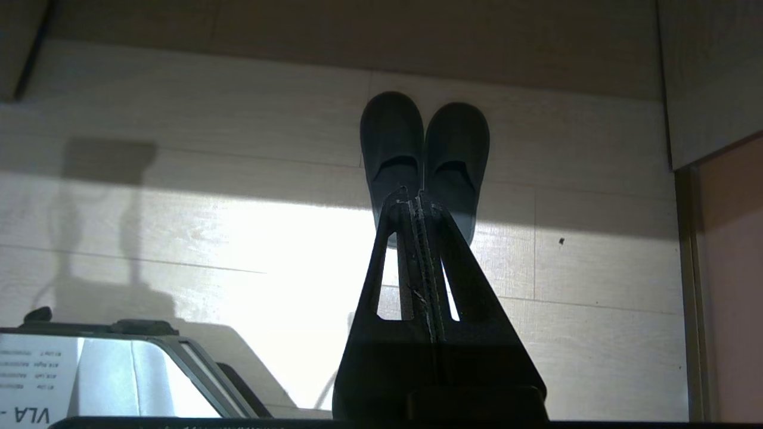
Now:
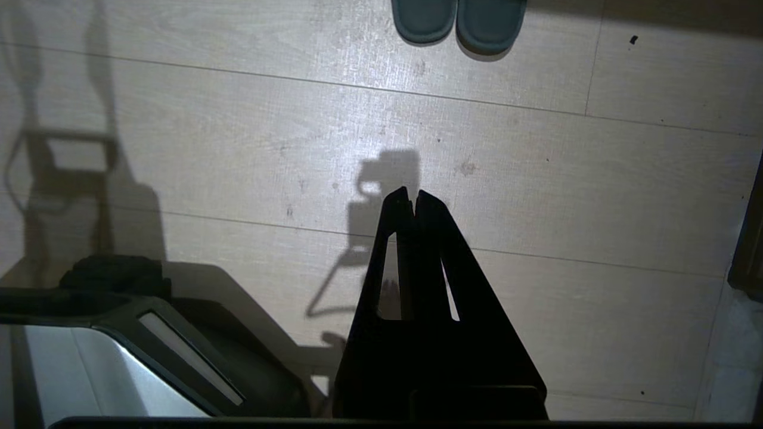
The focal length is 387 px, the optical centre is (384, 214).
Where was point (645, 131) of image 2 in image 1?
[585, 312]
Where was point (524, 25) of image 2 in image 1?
[476, 232]
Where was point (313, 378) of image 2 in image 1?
out of view
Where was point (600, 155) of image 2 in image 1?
[552, 333]
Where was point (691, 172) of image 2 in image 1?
[631, 346]
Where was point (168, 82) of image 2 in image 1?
[192, 280]
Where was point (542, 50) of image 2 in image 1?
[492, 250]
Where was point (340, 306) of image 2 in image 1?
out of view
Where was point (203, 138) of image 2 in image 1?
[216, 326]
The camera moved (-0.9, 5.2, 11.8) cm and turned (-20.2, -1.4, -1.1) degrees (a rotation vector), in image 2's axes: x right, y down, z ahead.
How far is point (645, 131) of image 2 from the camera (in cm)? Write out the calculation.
In image 1: (585, 312)
Lens distortion: small
Corrected for the turn = (585, 312) rotated by (20.2, 1.4, 1.1) degrees = (591, 178)
Parallax in x = 591 - 645 = -54 px
Pixels from centre = 591 - 384 = 207 px
Depth = (focal length * move right - pixels from centre * move ahead) / parallax = (387 * (-0.9) - 207 * 11.8) / (-54) = (-348.3 - 2442.6) / (-54) = -2790.9 / (-54) = 51.7 cm
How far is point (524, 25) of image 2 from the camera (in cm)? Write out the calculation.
In image 1: (476, 232)
Lens distortion: small
Corrected for the turn = (476, 232) rotated by (20.2, 1.4, 1.1) degrees = (492, 93)
Parallax in y = 93 - 25 = 68 px
Pixels from centre = 93 - 214 = -121 px
Depth = (focal length * move down - pixels from centre * move ahead) / parallax = (387 * 5.2 - (-121) * 11.8) / 68 = (2012.4 - (-1427.8)) / 68 = 3440.2 / 68 = 50.6 cm
